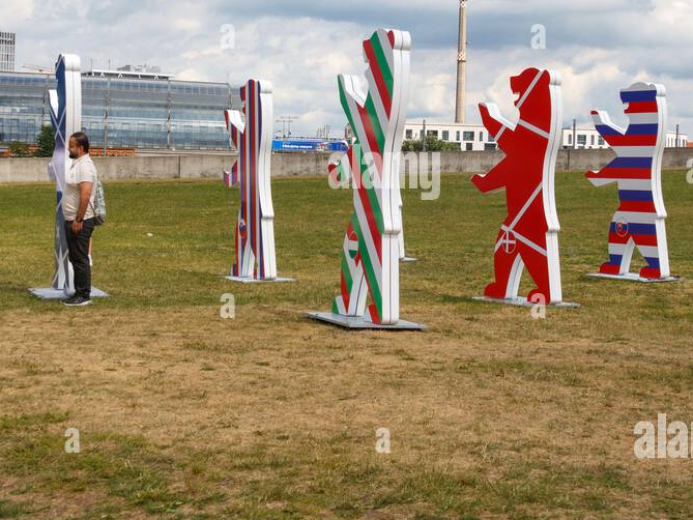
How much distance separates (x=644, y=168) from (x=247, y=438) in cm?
1096

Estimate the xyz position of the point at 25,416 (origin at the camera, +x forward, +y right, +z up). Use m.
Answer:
(8.79, -2.20, -1.07)

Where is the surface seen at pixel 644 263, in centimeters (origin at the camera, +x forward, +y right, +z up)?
(1921, 456, -6)

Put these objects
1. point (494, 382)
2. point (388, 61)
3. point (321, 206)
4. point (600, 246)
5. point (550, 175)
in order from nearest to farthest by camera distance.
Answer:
point (494, 382)
point (388, 61)
point (550, 175)
point (600, 246)
point (321, 206)

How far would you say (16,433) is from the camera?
8.32 m

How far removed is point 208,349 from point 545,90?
5.44 meters

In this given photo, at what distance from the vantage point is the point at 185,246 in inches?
919

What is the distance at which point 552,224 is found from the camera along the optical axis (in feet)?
47.7

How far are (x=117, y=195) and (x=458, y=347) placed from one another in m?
29.8

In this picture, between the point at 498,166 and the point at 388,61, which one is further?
the point at 498,166

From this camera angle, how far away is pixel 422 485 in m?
6.93

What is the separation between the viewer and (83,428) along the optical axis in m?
8.43

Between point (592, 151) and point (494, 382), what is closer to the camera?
point (494, 382)

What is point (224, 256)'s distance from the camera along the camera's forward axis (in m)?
21.5

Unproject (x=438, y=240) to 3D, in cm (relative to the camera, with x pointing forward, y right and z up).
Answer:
(2430, 177, 37)

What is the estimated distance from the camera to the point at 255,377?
10.2m

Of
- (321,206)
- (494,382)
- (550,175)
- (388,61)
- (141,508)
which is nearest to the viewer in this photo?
(141,508)

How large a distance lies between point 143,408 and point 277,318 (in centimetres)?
485

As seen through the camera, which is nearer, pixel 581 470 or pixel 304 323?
pixel 581 470

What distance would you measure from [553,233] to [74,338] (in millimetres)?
5650

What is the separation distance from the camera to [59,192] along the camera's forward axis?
15444 mm

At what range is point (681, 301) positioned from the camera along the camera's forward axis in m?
15.4

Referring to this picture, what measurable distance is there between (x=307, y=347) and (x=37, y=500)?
5105mm
